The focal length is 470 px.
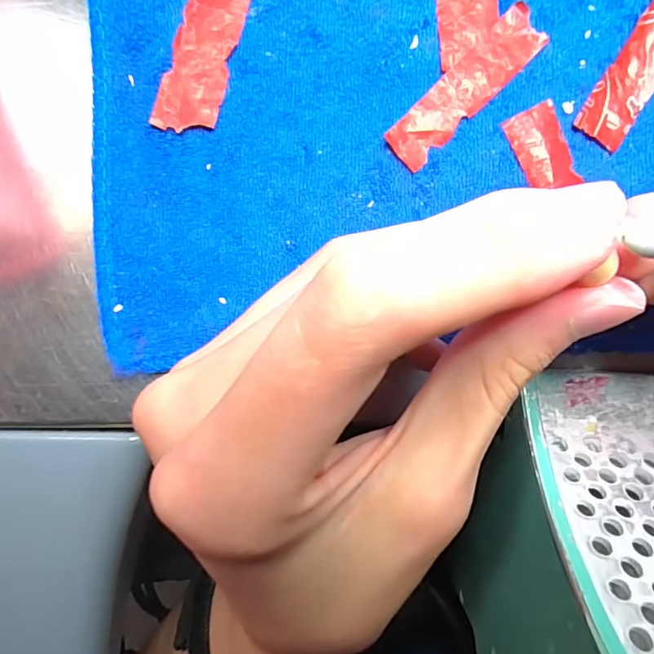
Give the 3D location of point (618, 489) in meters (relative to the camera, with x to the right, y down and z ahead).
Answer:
(0.081, 0.045, 0.131)

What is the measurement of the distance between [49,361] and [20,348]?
10 millimetres

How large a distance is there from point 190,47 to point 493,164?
0.340ft

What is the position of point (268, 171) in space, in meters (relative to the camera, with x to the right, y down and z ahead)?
(-0.019, -0.051, 0.151)

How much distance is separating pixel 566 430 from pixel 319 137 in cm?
12.0

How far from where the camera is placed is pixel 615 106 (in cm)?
14.7

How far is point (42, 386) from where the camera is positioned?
0.158 m

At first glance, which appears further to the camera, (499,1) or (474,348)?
(499,1)

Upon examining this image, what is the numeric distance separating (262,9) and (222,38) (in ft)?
0.052

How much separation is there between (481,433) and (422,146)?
9.3 cm

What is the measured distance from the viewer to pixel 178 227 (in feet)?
0.500

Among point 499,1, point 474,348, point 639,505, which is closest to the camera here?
point 474,348

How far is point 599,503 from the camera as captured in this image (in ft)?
0.420

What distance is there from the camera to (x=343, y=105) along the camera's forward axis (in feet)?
0.493

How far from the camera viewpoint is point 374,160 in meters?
0.151

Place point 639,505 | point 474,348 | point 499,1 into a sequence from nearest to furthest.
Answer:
point 474,348 → point 639,505 → point 499,1

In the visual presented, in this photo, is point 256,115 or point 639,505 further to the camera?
point 256,115

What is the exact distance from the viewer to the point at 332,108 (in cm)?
15.0

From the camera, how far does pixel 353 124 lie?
0.493 ft

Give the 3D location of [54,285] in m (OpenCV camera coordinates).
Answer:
(-0.091, -0.014, 0.156)

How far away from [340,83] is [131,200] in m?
0.078

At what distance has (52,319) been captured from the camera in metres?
0.155

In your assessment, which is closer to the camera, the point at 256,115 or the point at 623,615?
the point at 623,615
